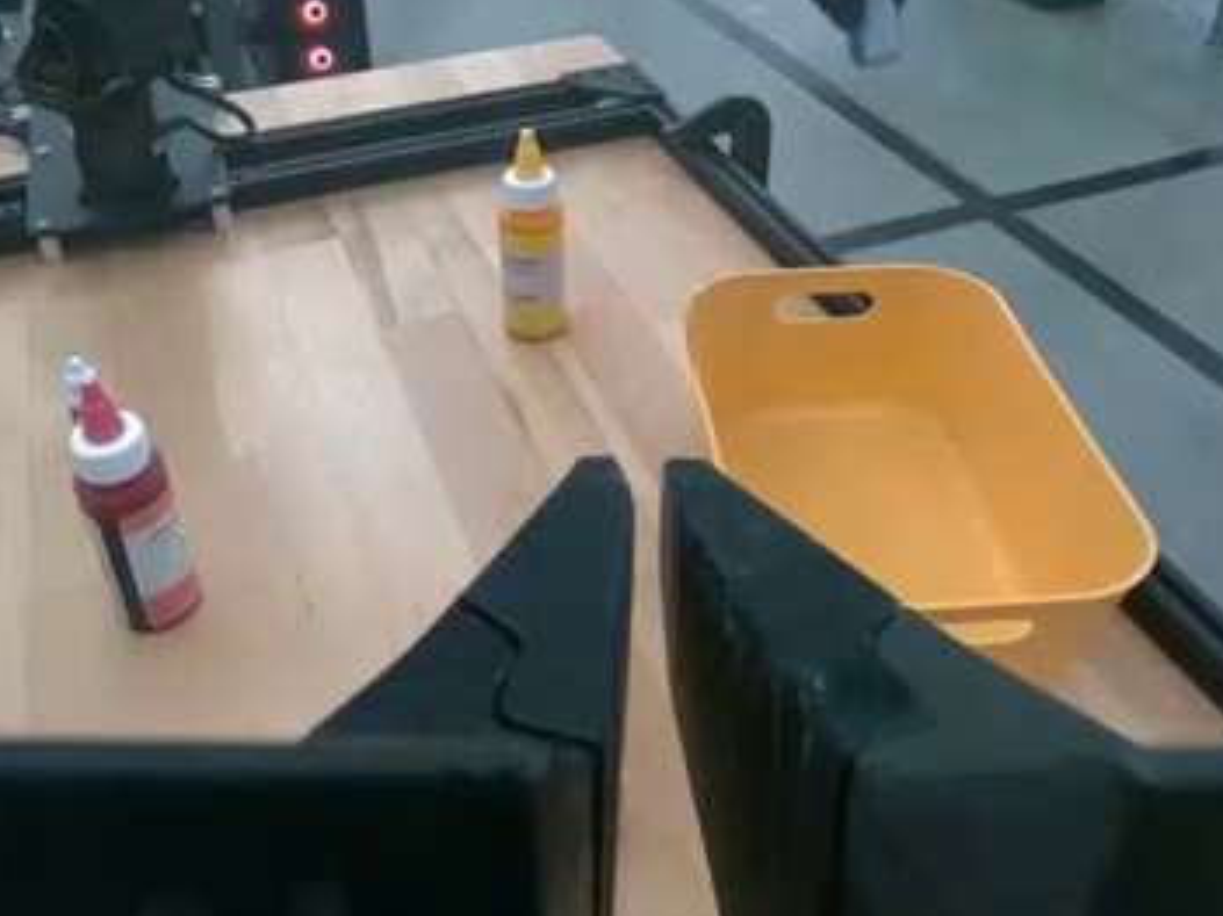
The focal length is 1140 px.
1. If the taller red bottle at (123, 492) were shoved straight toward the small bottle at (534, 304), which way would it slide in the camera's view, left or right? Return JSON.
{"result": "right"}
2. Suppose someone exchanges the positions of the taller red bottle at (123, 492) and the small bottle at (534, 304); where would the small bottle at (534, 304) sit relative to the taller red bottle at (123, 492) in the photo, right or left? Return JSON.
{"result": "left"}
